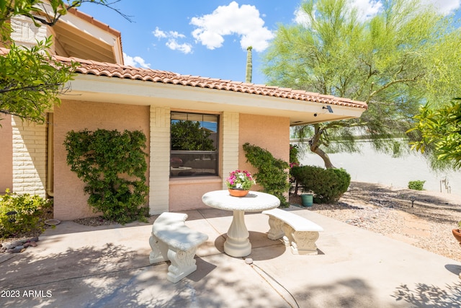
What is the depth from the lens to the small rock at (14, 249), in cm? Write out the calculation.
Edges: (6, 252), (23, 247)
Physical size across the view ≈ 31.3 cm
Size in pixels = √((23 - 6)² + (252 - 247)²) = 18 px
Focal length ≈ 220 px
Depth = focal length × physical size / size in pixels = 220 × 31.3 / 18 = 382.6 cm
